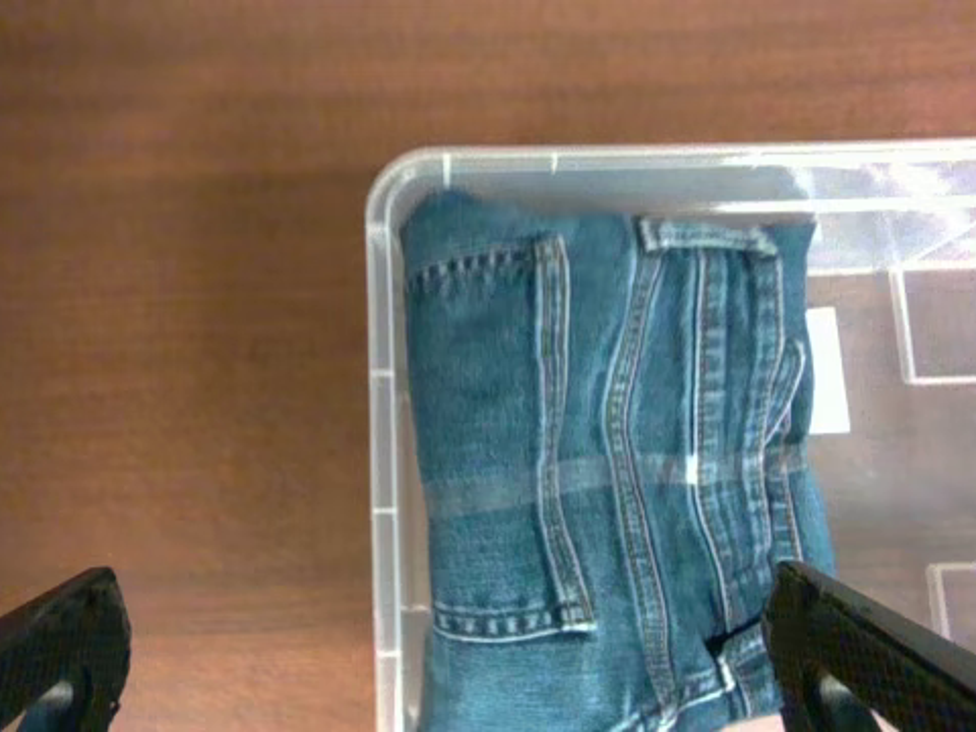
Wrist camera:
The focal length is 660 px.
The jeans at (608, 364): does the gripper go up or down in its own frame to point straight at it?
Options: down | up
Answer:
down
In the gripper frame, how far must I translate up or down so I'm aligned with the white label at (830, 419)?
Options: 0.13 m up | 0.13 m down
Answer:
0.13 m down
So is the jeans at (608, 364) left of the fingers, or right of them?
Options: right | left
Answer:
right
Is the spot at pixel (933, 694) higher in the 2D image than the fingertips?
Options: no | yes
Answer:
no
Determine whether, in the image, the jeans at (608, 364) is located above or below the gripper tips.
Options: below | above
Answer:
above
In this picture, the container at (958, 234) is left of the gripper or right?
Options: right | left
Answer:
right
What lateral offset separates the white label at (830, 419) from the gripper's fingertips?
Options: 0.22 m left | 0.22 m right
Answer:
0.22 m right
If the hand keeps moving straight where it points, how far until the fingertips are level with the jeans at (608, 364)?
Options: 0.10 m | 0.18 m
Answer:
0.18 m
